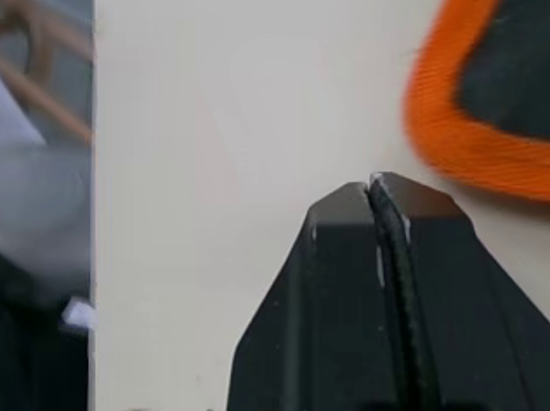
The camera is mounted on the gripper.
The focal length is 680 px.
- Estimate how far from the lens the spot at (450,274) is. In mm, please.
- about 70 millimeters
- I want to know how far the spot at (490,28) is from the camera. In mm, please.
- about 114 millimeters
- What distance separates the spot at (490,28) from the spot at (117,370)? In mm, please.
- about 85 millimeters
